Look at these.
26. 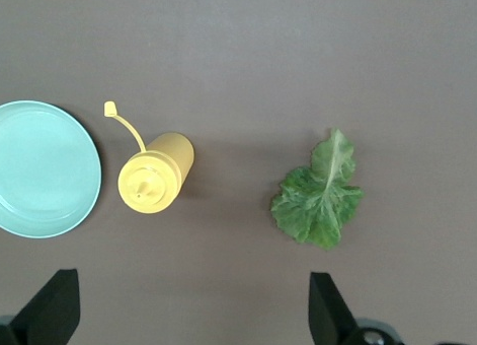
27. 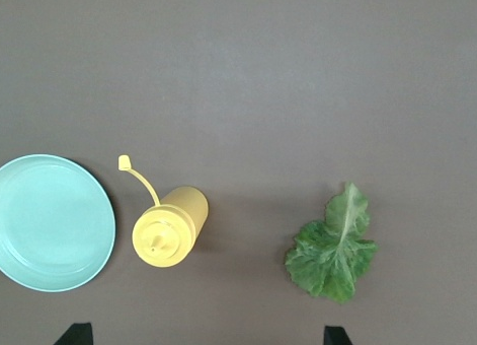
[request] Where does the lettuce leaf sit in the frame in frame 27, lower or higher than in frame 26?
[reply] Lower
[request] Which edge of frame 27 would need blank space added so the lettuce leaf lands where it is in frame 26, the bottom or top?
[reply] Bottom
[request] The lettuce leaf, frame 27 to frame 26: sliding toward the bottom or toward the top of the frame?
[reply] Toward the top
